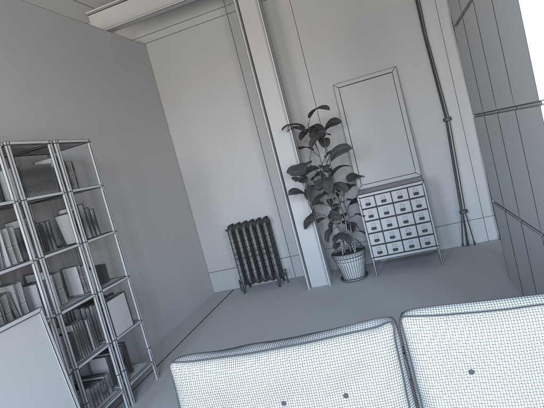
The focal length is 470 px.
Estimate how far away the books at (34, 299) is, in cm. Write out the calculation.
Endpoints: (29, 284), (36, 308)
Actual size: about 18.9 cm
Size in the image = sqrt((36 - 29)^2 + (308 - 284)^2) = 25 px
Depth = focal length * actual size / size in the image = 470 * 18.9 / 25 = 355.3 cm
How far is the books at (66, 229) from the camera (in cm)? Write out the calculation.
Endpoints: (60, 210), (70, 244)
Actual size: about 29.4 cm
Size in the image = sqrt((70 - 60)^2 + (244 - 210)^2) = 35 px
Depth = focal length * actual size / size in the image = 470 * 29.4 / 35 = 394.8 cm
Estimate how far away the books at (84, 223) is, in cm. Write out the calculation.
Endpoints: (78, 204), (88, 239)
Actual size: about 30.6 cm
Size in the image = sqrt((88 - 78)^2 + (239 - 204)^2) = 36 px
Depth = focal length * actual size / size in the image = 470 * 30.6 / 36 = 399.5 cm
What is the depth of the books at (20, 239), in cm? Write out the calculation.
Endpoints: (12, 220), (25, 258)
Actual size: about 29.8 cm
Size in the image = sqrt((25 - 12)^2 + (258 - 220)^2) = 40 px
Depth = focal length * actual size / size in the image = 470 * 29.8 / 40 = 350.1 cm
